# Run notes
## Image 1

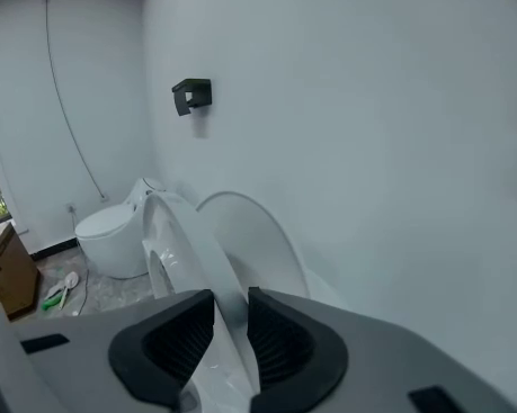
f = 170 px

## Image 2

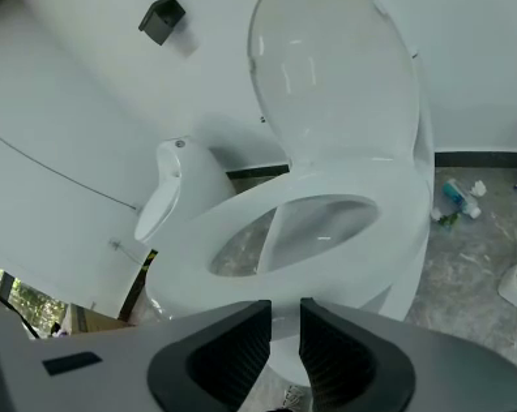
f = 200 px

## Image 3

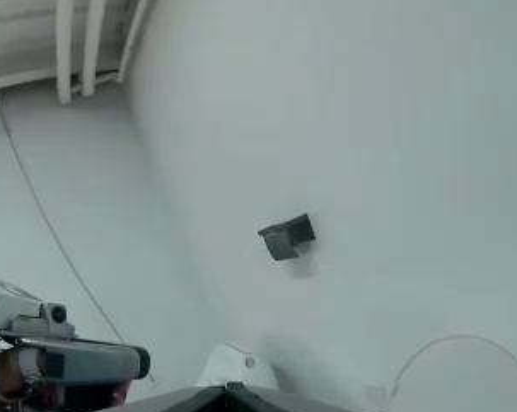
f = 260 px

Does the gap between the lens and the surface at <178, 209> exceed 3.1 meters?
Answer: no
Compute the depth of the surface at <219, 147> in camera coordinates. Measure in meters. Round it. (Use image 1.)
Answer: The camera is separated from the surface at <219, 147> by 0.65 meters.
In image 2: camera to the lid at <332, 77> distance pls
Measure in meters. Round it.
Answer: The depth of the lid at <332, 77> is 0.32 meters.
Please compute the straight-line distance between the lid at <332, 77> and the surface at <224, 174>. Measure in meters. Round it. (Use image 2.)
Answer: The direct distance between the lid at <332, 77> and the surface at <224, 174> works out to 0.97 meters.
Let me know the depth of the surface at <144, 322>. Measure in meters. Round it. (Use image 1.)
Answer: The distance between the lens and the surface at <144, 322> is 0.05 meters.
